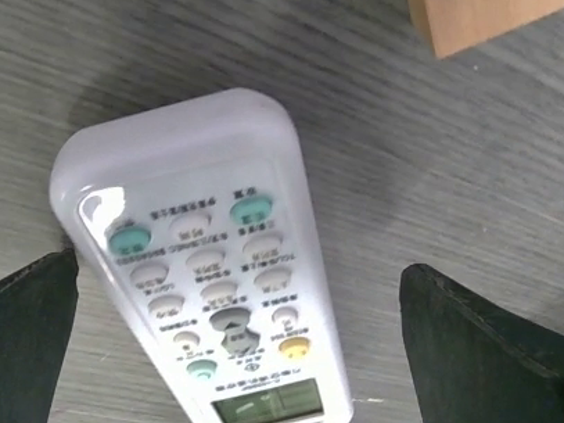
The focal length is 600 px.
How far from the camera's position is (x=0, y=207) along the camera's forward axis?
0.451 feet

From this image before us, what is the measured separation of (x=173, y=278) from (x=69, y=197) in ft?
0.103

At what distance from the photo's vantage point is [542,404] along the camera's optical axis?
0.264 feet

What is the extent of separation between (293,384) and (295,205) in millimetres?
73

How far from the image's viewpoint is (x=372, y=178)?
0.153 metres

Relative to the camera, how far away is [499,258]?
0.187 m

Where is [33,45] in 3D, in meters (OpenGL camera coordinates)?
(-0.048, 0.032, -0.111)

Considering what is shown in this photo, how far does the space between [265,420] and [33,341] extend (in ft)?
0.303

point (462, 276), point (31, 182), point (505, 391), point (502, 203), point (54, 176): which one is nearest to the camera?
point (505, 391)

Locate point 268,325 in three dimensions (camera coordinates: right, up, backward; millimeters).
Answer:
(-4, -28, -151)

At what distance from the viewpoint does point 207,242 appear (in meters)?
0.126

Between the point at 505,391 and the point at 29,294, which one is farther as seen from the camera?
the point at 29,294

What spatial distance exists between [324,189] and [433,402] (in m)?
0.056

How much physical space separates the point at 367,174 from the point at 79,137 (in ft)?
0.233

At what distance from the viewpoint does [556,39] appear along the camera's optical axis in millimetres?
133

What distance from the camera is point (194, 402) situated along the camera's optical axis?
17.5cm

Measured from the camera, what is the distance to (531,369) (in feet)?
0.273

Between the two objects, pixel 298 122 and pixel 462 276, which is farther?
pixel 462 276

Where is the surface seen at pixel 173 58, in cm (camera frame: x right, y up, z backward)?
(-2.2, 3.1, -11.9)

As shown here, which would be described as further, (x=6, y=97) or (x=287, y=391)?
(x=287, y=391)

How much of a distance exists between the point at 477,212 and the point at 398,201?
0.025 meters

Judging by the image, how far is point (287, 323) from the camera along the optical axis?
0.151m

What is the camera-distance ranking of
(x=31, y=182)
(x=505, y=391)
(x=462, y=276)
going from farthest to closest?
(x=462, y=276) > (x=31, y=182) > (x=505, y=391)
